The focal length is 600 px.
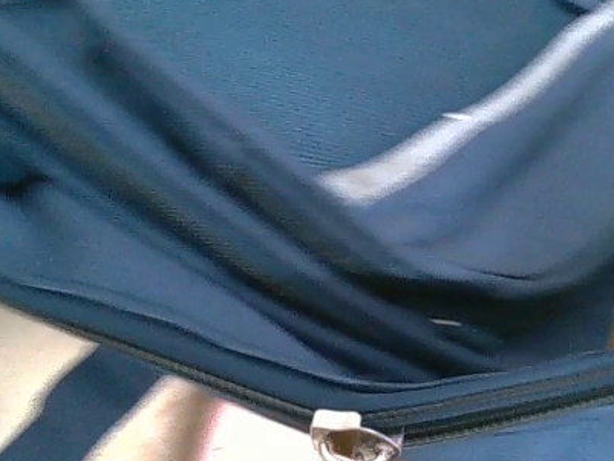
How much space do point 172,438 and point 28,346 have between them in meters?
0.064

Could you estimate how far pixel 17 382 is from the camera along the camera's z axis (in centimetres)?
22.4

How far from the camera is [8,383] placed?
223 millimetres

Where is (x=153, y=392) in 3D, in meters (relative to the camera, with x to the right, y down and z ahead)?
(-0.061, 0.065, 0.239)

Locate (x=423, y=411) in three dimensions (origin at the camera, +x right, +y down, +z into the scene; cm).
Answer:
(1.8, 2.7, 8.8)

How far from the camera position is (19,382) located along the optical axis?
0.224 meters

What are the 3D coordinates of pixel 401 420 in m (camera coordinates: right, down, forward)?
(0.014, 0.029, 0.087)

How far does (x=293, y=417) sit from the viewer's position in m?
0.092

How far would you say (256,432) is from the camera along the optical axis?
22.3cm

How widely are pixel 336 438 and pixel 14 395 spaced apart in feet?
0.588

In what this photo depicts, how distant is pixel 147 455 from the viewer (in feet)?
0.757

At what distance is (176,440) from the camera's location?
0.771 ft

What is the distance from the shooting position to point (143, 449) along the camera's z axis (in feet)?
0.757

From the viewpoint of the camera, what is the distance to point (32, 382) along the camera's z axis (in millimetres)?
225
